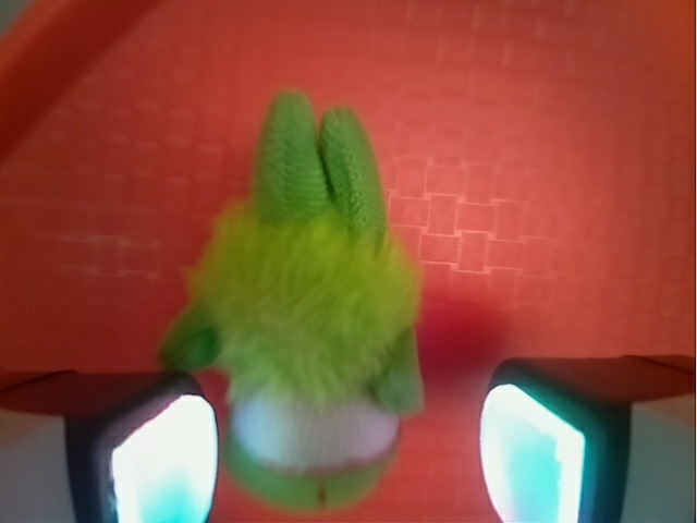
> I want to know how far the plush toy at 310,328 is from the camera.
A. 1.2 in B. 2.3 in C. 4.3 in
B. 2.3 in
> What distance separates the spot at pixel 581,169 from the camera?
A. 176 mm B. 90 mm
B. 90 mm
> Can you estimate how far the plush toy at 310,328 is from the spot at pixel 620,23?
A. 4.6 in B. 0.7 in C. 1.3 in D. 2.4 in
A. 4.6 in
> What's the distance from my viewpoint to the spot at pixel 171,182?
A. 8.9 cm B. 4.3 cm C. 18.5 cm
A. 8.9 cm
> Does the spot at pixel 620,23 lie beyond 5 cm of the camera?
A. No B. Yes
B. Yes
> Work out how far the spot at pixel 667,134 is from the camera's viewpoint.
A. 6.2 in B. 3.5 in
B. 3.5 in
